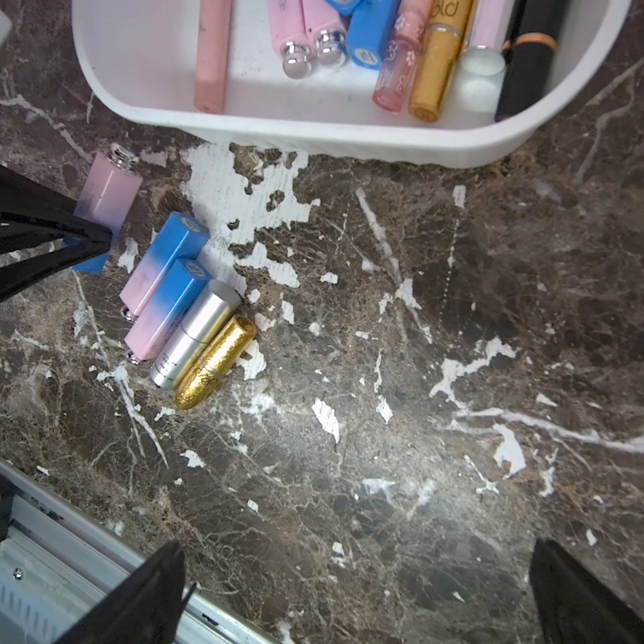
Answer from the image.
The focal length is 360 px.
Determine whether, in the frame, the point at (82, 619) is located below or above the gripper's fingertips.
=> Below.
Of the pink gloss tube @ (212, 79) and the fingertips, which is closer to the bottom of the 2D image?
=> The fingertips.
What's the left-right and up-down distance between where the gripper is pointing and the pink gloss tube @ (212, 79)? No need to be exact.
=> Left by 90 millimetres; up by 113 millimetres.
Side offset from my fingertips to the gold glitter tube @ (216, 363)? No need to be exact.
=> Left by 92 millimetres.
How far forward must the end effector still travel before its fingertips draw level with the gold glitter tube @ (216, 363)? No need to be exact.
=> 132 millimetres.
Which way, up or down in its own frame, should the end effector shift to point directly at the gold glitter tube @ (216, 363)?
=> Down.
